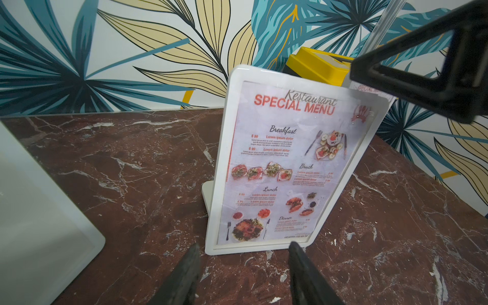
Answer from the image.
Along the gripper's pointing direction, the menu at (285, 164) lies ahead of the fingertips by 9.5 cm.
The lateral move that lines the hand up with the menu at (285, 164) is 4.5 cm right.
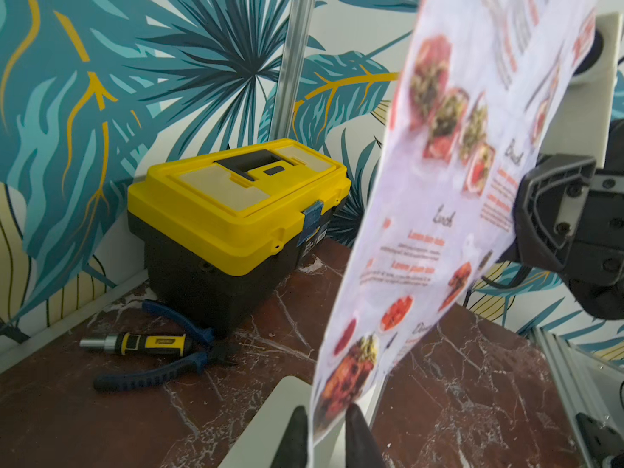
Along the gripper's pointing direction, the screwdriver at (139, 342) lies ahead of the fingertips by 19.4 cm.
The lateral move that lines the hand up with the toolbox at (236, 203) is 10.5 cm left.
